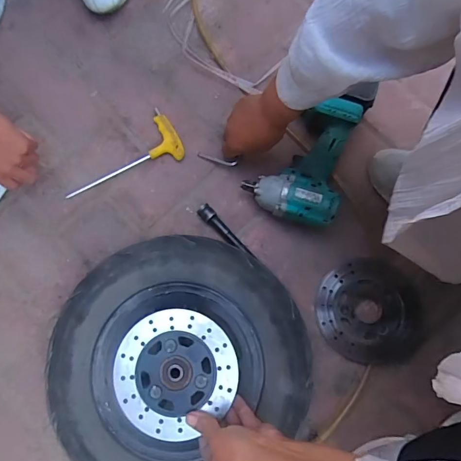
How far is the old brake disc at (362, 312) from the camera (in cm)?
55.2
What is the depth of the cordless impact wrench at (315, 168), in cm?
57.4
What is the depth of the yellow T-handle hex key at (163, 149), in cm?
60.4
